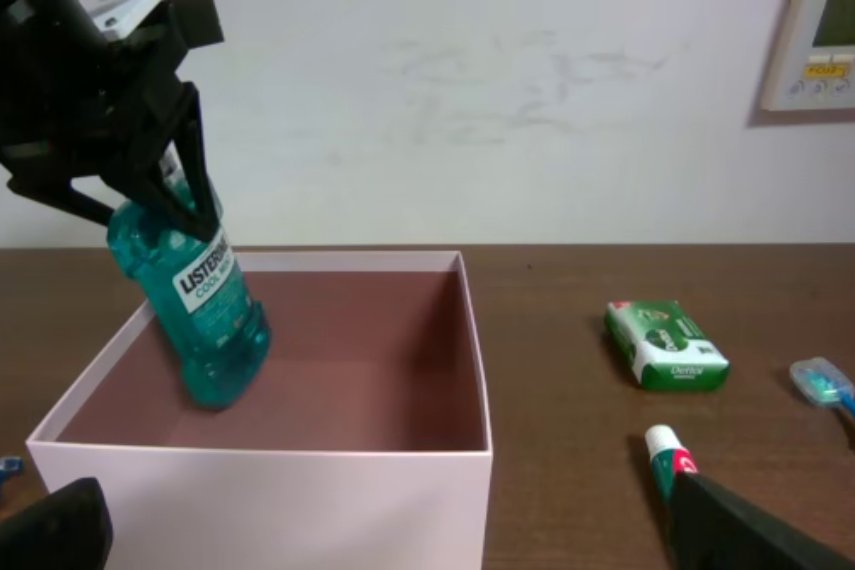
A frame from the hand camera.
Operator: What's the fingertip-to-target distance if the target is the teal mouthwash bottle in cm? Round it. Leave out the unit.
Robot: 24
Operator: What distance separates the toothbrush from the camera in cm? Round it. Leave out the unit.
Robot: 37
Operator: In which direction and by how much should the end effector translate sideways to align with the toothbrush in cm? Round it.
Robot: right 30
